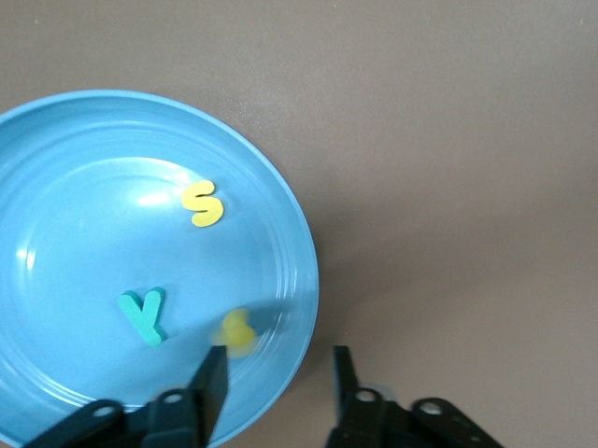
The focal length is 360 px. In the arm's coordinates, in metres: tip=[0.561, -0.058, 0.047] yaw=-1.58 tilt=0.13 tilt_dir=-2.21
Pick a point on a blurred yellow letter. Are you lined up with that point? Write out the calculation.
Blurred yellow letter: pixel (238, 332)
Where the gripper would land: (276, 327)
Offset right in the picture: about -0.021 m
Offset up in the picture: about -0.004 m
Picture right, in the arm's axes = (cos(yaw), sin(yaw)) = (cos(-1.58), sin(-1.58)) = (-0.009, -1.000)
Picture up, in the arm's axes = (-sin(yaw), cos(yaw)) = (1.000, -0.009)
Move = offset right * picture right + offset up * picture up = -0.021 * (-0.009, -1.000) + (-0.004) * (1.000, -0.009) = (-0.004, 0.021) m
Goal = tip + move = (0.561, -0.058) + (-0.004, 0.021) = (0.557, -0.037) m
Length of the move = sqrt((-0.004)^2 + 0.021^2) = 0.021 m
Lined up (within 0.02 m)? 0.021 >= 0.02, so no
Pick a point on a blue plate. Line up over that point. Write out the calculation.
Blue plate: pixel (56, 168)
Where the gripper would land: (276, 327)
Offset right in the picture: about -0.110 m
Offset up in the picture: about 0.090 m
Picture right, in the arm's axes = (cos(yaw), sin(yaw)) = (cos(-1.58), sin(-1.58)) = (-0.009, -1.000)
Picture up, in the arm's axes = (-sin(yaw), cos(yaw)) = (1.000, -0.009)
Move = offset right * picture right + offset up * picture up = -0.110 * (-0.009, -1.000) + 0.090 * (1.000, -0.009) = (0.091, 0.109) m
Goal = tip + move = (0.561, -0.058) + (0.091, 0.109) = (0.652, 0.051) m
Length of the move = sqrt(0.091^2 + 0.109^2) = 0.142 m
Lined up before moving (within 0.02 m)? 0.142 >= 0.02, so no
